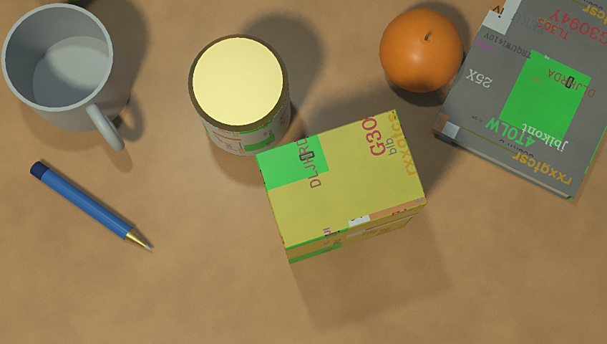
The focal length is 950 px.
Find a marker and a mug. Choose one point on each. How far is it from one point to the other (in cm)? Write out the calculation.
Marker: at (86, 203), depth ≈ 78.1 cm
Mug: at (68, 69), depth ≈ 80.8 cm
Difference in the image plane ≈ 11.5 cm
Depth difference = 80.8 - 78.1 = 2.7 cm
Distance = √(difference in the image plane² + depth difference²) = √(11.5² + 2.7²) = 11.8 cm
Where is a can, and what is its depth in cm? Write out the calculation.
Pixel: (241, 94)
Edges: (198, 116), (286, 72)
Size in pixels = √((286 - 198)² + (116 - 72)²) = 98 px
Actual size ≈ 7.2 cm
Distance from the camera = focal length × actual size / size in pixels = 950 × 7.2 / 98 = 69.8 cm
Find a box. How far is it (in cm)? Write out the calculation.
Pixel: (341, 185)
Edges: (272, 209), (414, 163)
Size in pixels = √((414 - 272)² + (209 - 163)²) = 149 px
Actual size ≈ 9.9 cm
Distance from the camera = focal length × actual size / size in pixels = 950 × 9.9 / 149 = 63.1 cm
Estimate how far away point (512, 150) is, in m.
0.78
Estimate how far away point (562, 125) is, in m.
0.78
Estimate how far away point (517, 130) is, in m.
0.78
